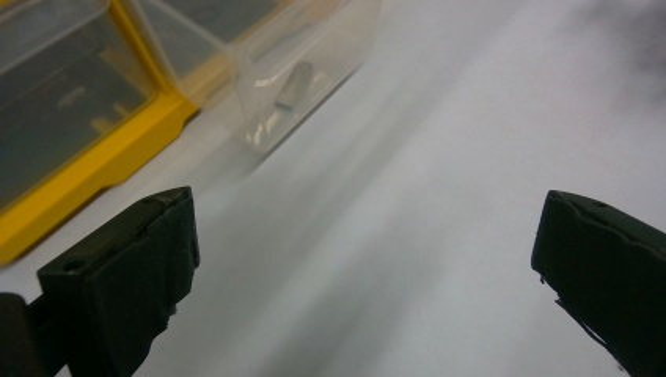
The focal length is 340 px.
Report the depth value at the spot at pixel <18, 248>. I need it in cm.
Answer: About 18.2 cm.
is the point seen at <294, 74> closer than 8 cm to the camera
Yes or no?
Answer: No.
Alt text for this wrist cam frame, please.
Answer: Open dark gripper jaws over a pale surface, with a clear plastic bin and a yellow-framed case at upper left.
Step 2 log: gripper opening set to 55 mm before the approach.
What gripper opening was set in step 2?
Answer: 55 mm
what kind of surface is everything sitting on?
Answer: A plain, pale grey-white surface with soft shadows across it.
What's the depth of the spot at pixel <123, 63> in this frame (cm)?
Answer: About 18.2 cm.
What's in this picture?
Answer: A slightly blurry view between two dark gripper fingers, showing a pale surface, a yellow-framed case with clear panels, and a clear plastic container holding a small greyish piece.
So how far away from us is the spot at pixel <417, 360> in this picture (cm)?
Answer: About 17.5 cm.
